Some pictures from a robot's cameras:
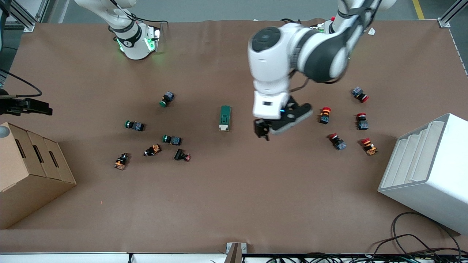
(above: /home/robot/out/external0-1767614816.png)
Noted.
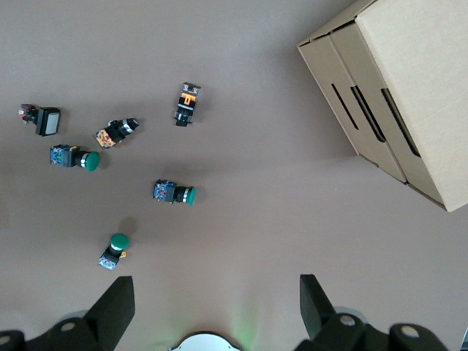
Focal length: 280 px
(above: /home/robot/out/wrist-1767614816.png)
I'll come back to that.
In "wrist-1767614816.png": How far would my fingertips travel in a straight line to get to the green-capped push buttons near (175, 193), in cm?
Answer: 40.8
